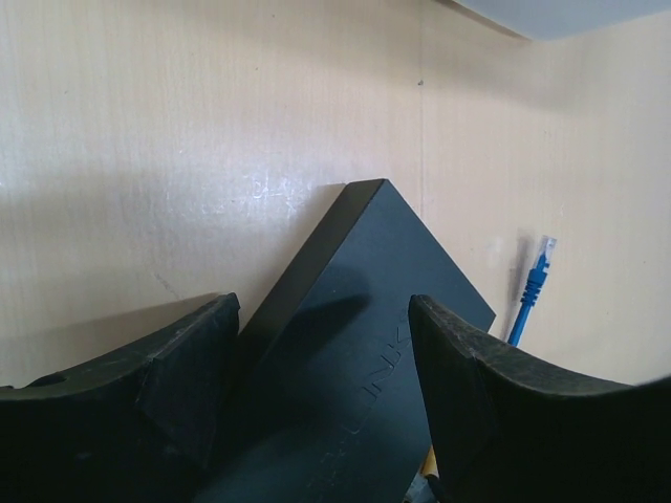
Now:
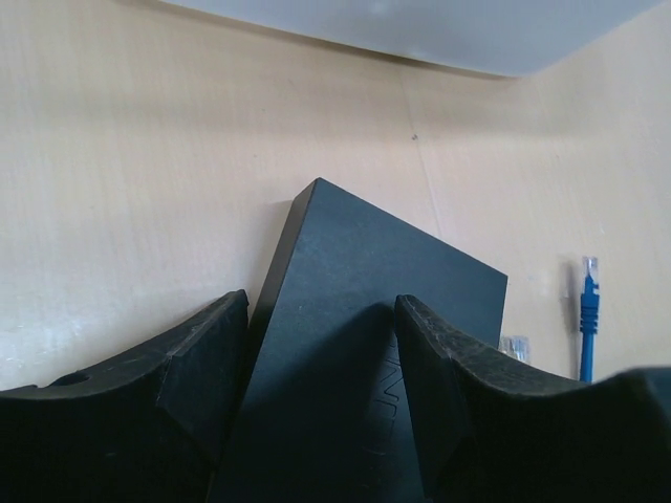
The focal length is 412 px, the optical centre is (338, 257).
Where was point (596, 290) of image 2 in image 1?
[545, 269]
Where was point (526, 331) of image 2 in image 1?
hidden
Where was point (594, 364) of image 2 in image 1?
[523, 331]
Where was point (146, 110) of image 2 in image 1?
out of view
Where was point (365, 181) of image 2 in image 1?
[363, 120]
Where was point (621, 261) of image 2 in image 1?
[569, 243]
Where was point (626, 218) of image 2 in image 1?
[585, 204]
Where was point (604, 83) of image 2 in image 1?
[607, 65]
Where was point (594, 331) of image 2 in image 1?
[532, 304]
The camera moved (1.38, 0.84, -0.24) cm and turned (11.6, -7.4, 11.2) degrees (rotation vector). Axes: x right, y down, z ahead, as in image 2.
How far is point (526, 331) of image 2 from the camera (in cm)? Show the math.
Same point in image 1: hidden, so can't triangulate
Depth ~ 21.6 cm
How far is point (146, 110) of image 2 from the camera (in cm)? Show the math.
Same point in image 1: out of view, so can't triangulate
Depth ~ 14.9 cm
